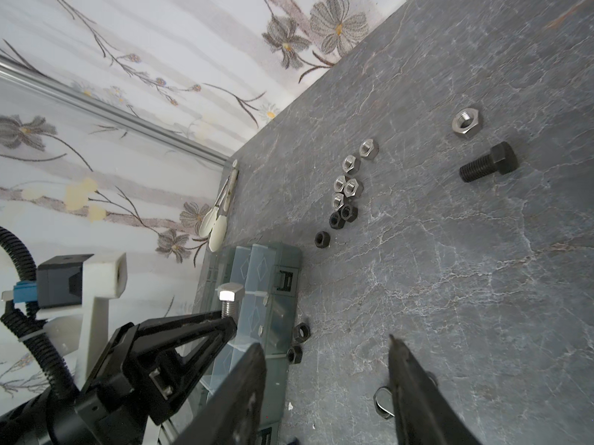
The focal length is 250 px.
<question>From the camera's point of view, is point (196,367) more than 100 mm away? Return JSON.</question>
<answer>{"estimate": true}</answer>
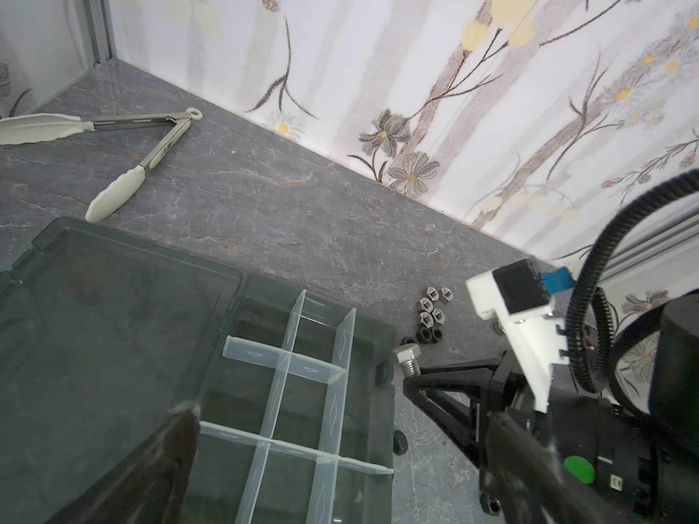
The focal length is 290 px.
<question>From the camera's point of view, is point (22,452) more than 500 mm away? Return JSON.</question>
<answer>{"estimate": false}</answer>
